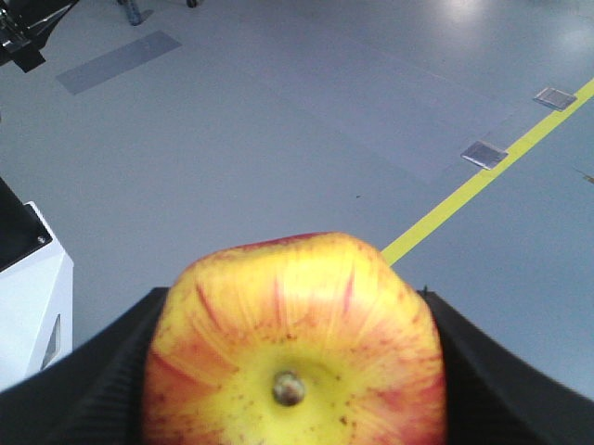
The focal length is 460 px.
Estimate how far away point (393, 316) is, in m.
0.093
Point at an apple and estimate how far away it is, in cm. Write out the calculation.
Pixel: (291, 340)
Endpoints: (153, 338), (438, 338)
Size in the image = 438 - 153 = 285 px
Real size ≈ 5.8 cm
Depth = focal length × real size / size in the image = 460 × 5.8 / 285 = 9.4 cm
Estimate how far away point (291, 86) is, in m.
2.067
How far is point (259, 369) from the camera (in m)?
0.089
